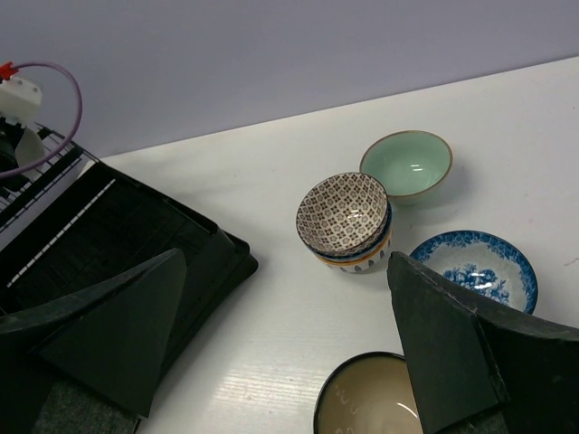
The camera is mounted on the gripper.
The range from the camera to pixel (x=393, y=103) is 640 millimetres.
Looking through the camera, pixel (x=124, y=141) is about 857 millimetres away.
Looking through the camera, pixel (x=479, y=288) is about 372 millimetres away.
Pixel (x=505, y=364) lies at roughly 64 millimetres from the camera.
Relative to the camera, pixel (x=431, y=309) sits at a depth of 99 millimetres.
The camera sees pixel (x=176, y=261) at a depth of 141 millimetres.
